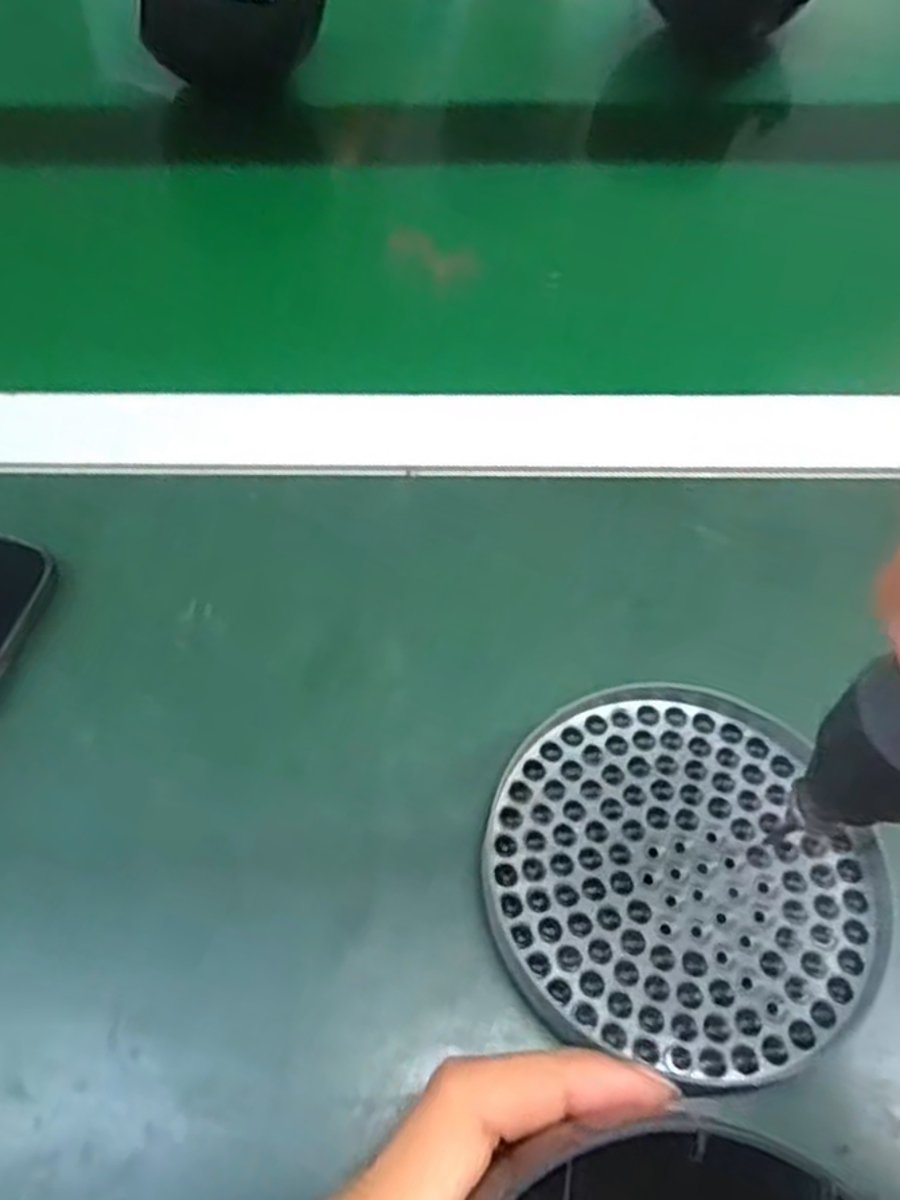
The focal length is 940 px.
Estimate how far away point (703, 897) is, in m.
0.28
